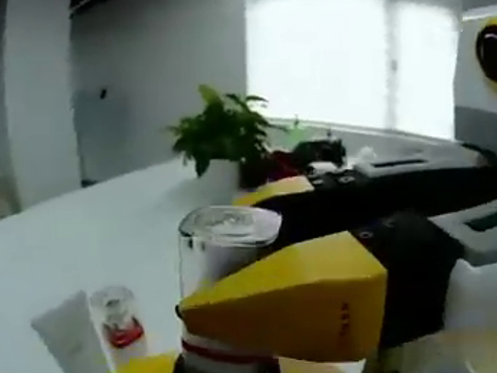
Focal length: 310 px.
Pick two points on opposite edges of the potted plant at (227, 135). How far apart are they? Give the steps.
Real span ≈ 33.4 cm
Opposite edges: (175, 124), (266, 144)
Span in the image = √((266 - 175)² + (144 - 124)²) = 93 px
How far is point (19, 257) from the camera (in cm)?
68.1
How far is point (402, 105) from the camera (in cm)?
170.6
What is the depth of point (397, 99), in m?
1.712
